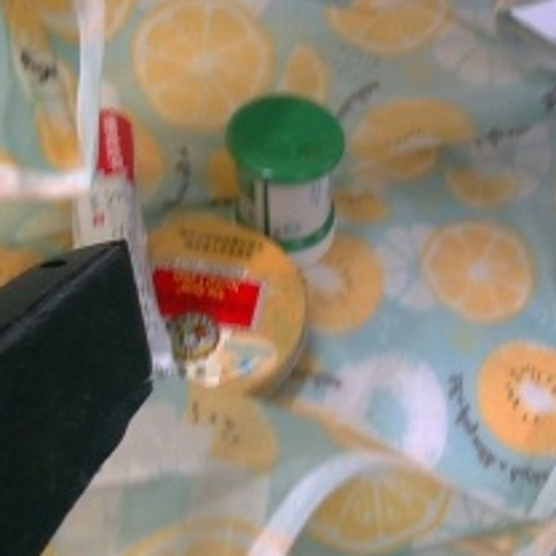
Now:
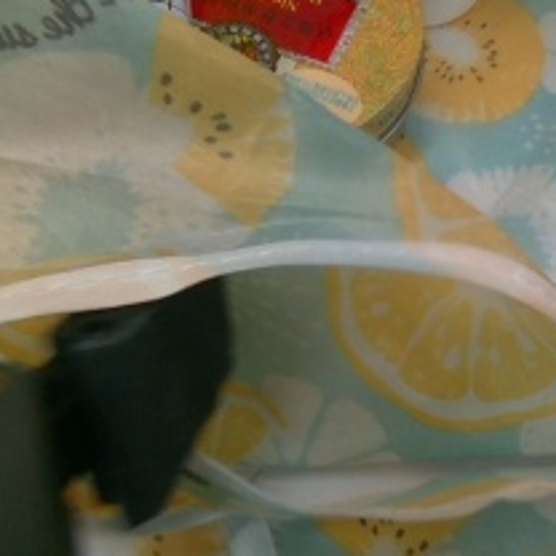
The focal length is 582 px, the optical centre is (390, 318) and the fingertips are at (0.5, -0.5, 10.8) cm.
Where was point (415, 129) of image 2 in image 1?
[310, 343]
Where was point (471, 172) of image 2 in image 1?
[350, 363]
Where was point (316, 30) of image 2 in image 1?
[239, 307]
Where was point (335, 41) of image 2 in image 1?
[252, 311]
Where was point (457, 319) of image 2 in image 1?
[365, 495]
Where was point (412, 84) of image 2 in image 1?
[304, 326]
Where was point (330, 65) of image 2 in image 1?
[252, 327]
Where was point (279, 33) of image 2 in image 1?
[217, 313]
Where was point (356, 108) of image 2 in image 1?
[273, 356]
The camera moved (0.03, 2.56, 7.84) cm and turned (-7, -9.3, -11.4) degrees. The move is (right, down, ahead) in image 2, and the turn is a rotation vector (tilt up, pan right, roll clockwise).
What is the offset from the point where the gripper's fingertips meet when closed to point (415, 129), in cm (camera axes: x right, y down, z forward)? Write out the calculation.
Same point in image 1: (310, 343)
Lens distortion: small
Without the rotation = (310, 343) rotated by (7, 9.3, 11.4) degrees = (408, 265)
Parallax in y = 265 - 129 = 136 px
Pixels from centre = 265 - 318 = -53 px
Depth = (focal length * move down - pixels from centre * move ahead) / parallax = (582 * 2.56 - (-53) * 7.84) / 136 = (1489.92 - (-415.52)) / 136 = 1905.44 / 136 = 14.0 cm
Right of the camera = (x - centre x) * depth / focal length = (415 - 390) * 14.0 / 582 = 0.6 cm
Down from the camera = (y - centre y) * depth / focal length = (129 - 318) * 14.0 / 582 = -4.5 cm
Offset = (right, down, depth) - fingertips = (0.6, -4.5, 14.0) - (0.5, -0.5, 10.8) = (0.1, -4.0, 3.2) cm
Would closing now pinch that exact spot? no
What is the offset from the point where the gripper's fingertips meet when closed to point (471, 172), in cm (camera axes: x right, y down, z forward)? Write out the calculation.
Same point in image 1: (350, 363)
Lens distortion: small
Without the rotation = (350, 363) rotated by (7, 9.3, 11.4) degrees = (443, 293)
Parallax in y = 293 - 172 = 121 px
Pixels from centre = 293 - 318 = -25 px
Depth = (focal length * move down - pixels from centre * move ahead) / parallax = (582 * 2.56 - (-25) * 7.84) / 121 = (1489.92 - (-196)) / 121 = 1685.92 / 121 = 13.9 cm
Right of the camera = (x - centre x) * depth / focal length = (471 - 390) * 13.9 / 582 = 1.9 cm
Down from the camera = (y - centre y) * depth / focal length = (172 - 318) * 13.9 / 582 = -3.5 cm
Offset = (right, down, depth) - fingertips = (1.9, -3.5, 13.9) - (0.5, -0.5, 10.8) = (1.4, -3.0, 3.1) cm
Would closing now pinch that exact spot? no
